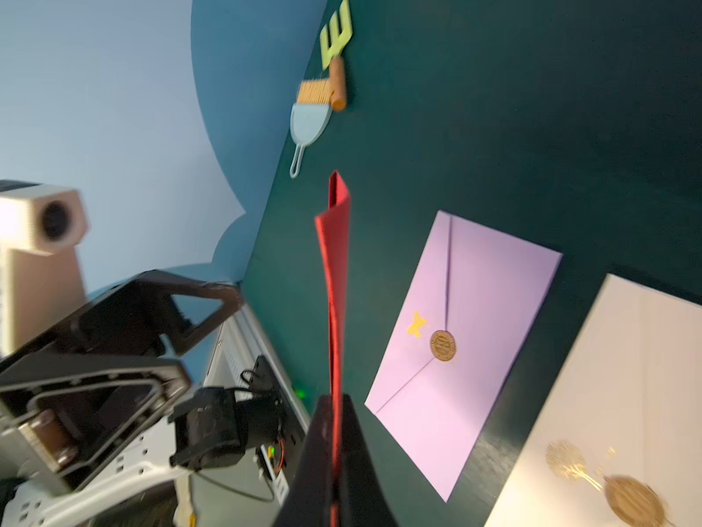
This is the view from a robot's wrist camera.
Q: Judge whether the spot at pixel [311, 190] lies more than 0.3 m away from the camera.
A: Yes.
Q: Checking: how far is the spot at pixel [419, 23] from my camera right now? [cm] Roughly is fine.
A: 35 cm.
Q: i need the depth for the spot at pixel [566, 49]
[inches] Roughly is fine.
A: 9 in.
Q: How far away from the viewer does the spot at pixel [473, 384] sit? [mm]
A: 272 mm.
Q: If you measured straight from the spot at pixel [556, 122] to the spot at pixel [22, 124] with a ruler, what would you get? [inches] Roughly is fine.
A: 26 in.
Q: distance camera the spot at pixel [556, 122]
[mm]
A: 243 mm.
